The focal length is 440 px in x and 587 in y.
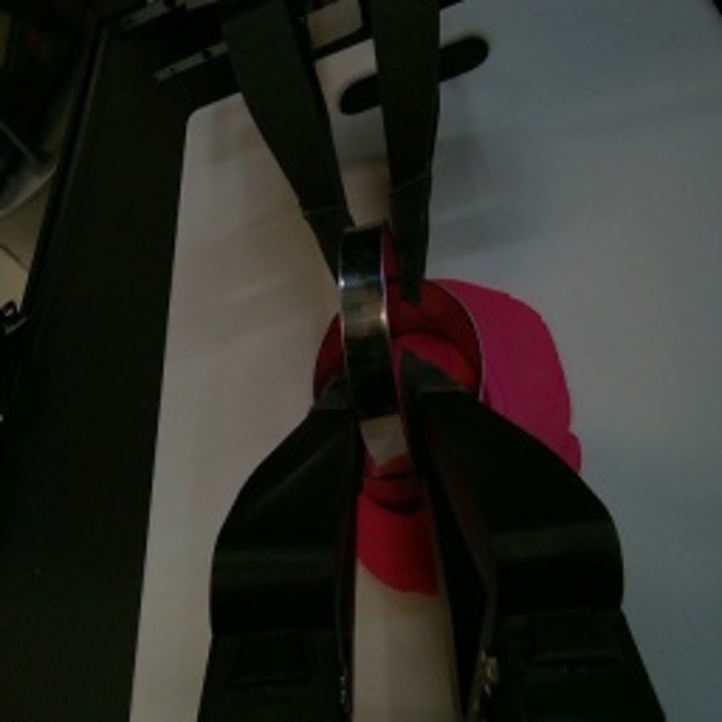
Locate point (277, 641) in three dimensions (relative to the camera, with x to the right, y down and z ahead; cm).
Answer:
(-1.3, 3.3, 7.0)

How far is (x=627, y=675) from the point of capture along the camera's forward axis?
2.52 inches

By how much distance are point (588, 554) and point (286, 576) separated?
0.160 feet

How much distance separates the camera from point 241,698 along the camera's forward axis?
6.5 cm

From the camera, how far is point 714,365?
0.436ft

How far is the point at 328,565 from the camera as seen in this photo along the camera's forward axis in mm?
72

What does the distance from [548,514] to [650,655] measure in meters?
0.074

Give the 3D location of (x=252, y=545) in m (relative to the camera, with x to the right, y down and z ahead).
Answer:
(-0.018, 0.023, 0.073)

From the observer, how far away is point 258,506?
8.2 centimetres

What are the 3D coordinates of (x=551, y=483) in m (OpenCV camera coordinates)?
(0.036, 0.017, 0.082)

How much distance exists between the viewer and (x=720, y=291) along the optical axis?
0.138 metres

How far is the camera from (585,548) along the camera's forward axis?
0.071 m

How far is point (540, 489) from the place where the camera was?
0.267 ft

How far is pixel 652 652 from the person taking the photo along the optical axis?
118 millimetres
